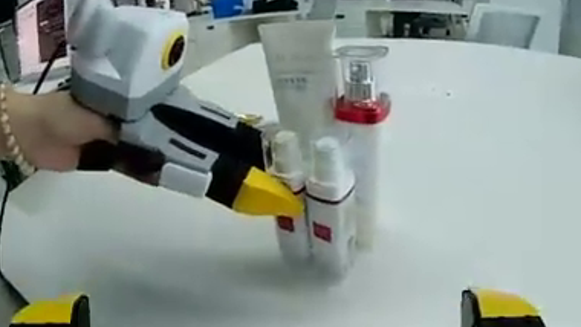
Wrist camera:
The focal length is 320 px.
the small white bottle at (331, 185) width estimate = 3 cm
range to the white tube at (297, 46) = 23 cm
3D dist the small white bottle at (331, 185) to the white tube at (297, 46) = 11 cm
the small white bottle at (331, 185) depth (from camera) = 21 cm
